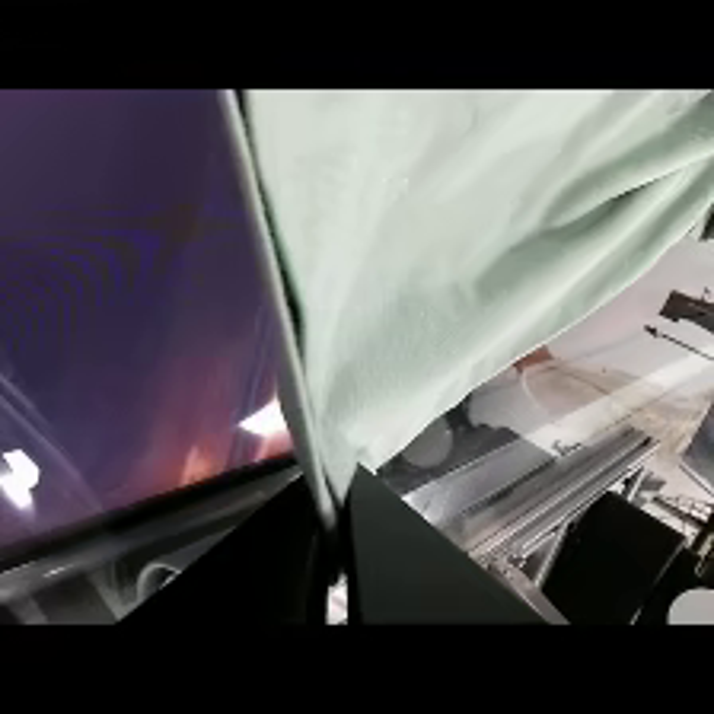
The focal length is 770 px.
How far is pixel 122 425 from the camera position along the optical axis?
7.99 inches

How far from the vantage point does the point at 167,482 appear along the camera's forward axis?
0.745 ft

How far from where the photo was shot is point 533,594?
0.48 meters

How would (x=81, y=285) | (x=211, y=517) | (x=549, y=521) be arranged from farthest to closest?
(x=549, y=521), (x=211, y=517), (x=81, y=285)

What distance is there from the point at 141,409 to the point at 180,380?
0.042 feet

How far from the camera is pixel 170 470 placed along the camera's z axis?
0.23 m

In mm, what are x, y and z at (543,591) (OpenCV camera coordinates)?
(174, 183, 630)

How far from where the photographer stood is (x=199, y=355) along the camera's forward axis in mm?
210

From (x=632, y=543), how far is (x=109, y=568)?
0.48m

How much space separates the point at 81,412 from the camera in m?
0.19

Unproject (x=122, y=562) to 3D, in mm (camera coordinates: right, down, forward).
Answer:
(-63, 58, 230)

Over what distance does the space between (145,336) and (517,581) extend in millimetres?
361

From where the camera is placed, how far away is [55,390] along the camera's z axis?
7.20 inches

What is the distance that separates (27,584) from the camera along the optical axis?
206 mm

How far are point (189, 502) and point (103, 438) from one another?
0.05 meters

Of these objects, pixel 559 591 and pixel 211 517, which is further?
pixel 559 591

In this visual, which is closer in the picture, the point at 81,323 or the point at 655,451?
the point at 81,323

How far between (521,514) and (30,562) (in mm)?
405

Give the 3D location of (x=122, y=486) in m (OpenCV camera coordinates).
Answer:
(-0.059, 0.033, 0.214)

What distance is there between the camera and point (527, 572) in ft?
1.91

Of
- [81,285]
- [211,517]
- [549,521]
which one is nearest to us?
[81,285]

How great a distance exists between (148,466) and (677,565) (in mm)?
499

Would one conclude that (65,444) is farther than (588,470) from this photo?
No
